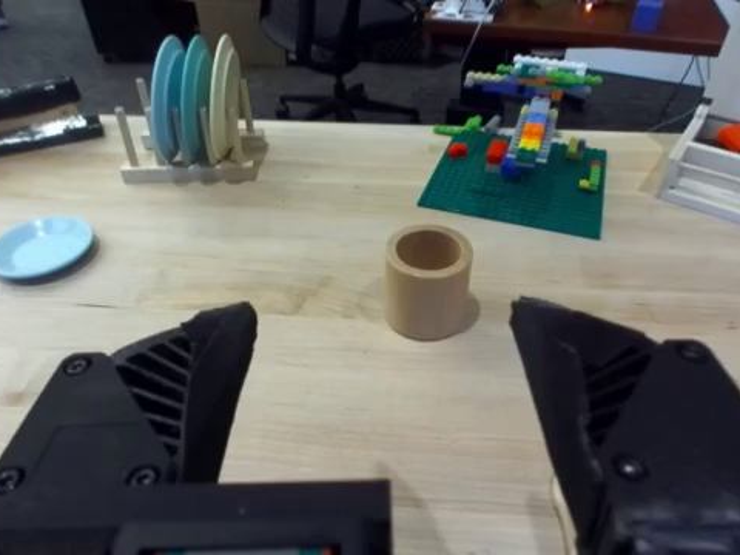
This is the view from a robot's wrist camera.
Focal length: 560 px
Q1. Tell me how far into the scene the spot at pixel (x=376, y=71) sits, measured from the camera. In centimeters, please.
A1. about 299.5 centimeters

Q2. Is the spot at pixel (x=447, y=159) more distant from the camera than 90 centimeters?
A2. no

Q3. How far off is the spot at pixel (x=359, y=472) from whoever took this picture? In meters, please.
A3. about 0.314 meters

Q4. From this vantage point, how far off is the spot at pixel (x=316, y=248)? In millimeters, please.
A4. about 467 millimeters

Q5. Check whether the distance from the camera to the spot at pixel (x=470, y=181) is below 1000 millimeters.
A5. yes

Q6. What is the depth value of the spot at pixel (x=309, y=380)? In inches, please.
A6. about 14.3 inches

